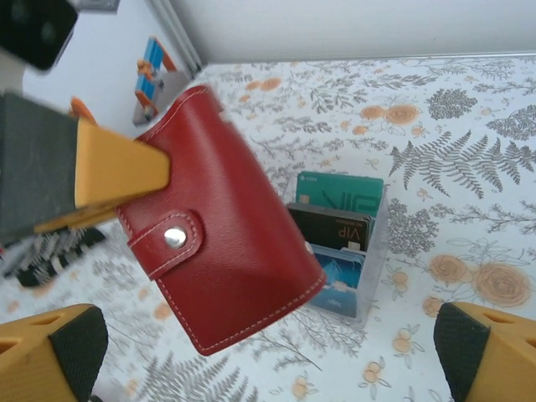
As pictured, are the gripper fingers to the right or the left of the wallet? Right
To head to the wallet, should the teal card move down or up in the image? Down
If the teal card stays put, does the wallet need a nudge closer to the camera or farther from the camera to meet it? Farther
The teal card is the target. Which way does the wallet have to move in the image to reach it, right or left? Right
